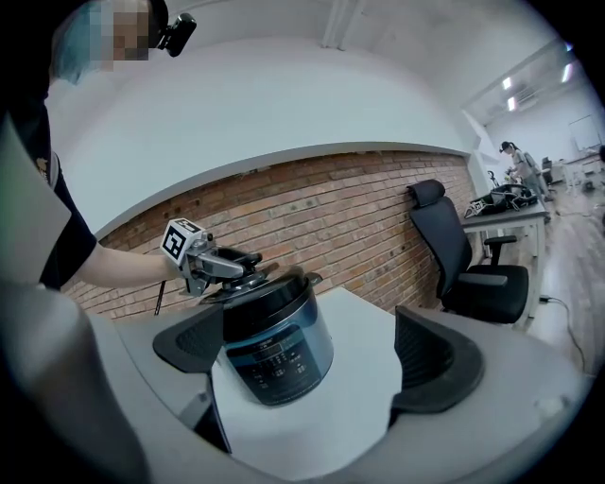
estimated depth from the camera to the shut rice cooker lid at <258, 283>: 241 mm
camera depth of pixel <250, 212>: 646 mm
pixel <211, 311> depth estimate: 65 mm
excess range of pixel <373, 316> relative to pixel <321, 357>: 166 mm
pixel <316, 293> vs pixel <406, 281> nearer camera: pixel <316, 293>
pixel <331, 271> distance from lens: 698 mm
